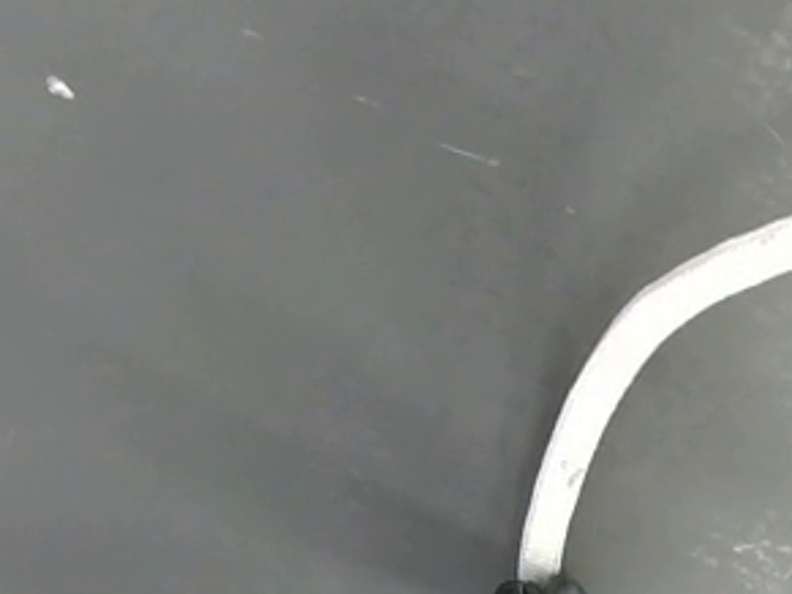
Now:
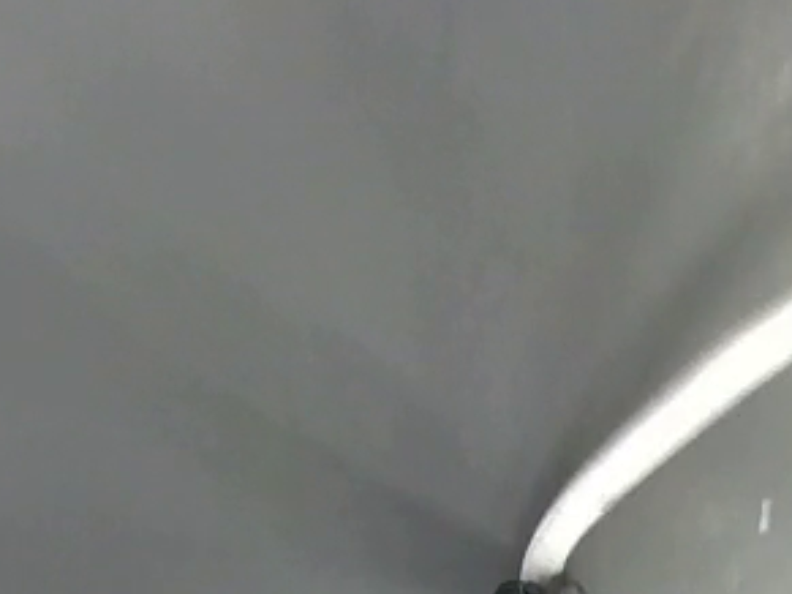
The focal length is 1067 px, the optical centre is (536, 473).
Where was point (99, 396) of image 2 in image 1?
[172, 575]
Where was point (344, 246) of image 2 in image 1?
[388, 439]
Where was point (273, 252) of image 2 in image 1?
[324, 447]
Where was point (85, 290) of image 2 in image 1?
[156, 486]
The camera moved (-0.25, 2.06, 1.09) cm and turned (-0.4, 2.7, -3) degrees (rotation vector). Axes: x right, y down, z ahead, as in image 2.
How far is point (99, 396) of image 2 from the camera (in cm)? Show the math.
In image 1: (172, 575)
Lens distortion: small
Corrected for the turn = (172, 575) rotated by (0.4, -2.7, 3) degrees = (110, 548)
Parallax in y = 548 − 396 = 152 px
Pixels from centre = 548 − 473 = 75 px
Depth = (focal length × move down − pixels from centre × move ahead) / parallax = (1067 × 2.06 − 75 × 1.09) / 152 = (2198.02 − 81.75) / 152 = 2116.27 / 152 = 13.9 cm
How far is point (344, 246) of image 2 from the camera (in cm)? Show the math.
In image 1: (388, 439)
Lens distortion: small
Corrected for the turn = (388, 439) rotated by (0.4, -2.7, 3) degrees = (339, 422)
Parallax in y = 422 − 246 = 176 px
Pixels from centre = 422 − 473 = -51 px
Depth = (focal length × move down − pixels from centre × move ahead) / parallax = (1067 × 2.06 − (-51) × 1.09) / 176 = (2198.02 − (-55.59)) / 176 = 2253.61 / 176 = 12.8 cm
